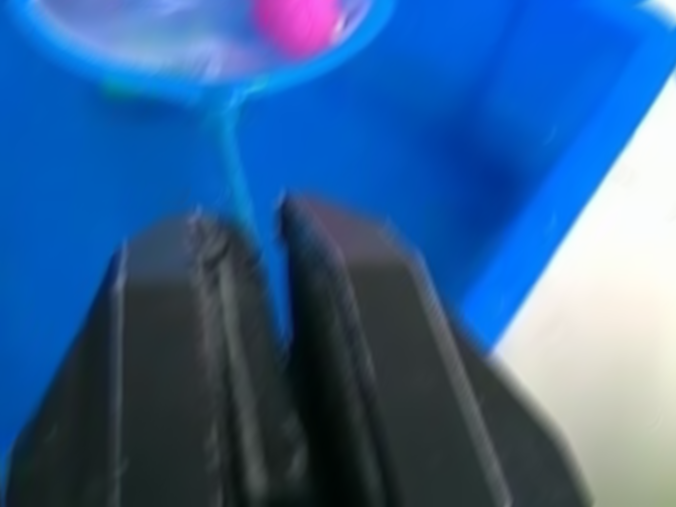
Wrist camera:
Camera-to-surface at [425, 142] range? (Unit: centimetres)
28.2 cm

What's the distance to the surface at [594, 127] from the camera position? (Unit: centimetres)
23.7 cm

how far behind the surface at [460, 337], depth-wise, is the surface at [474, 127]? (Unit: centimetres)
21.4 cm

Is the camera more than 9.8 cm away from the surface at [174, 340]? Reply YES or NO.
NO

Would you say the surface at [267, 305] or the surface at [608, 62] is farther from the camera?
the surface at [608, 62]

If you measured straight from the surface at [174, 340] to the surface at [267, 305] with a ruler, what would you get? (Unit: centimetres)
1.1 cm

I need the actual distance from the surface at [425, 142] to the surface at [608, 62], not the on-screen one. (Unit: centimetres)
5.4 cm

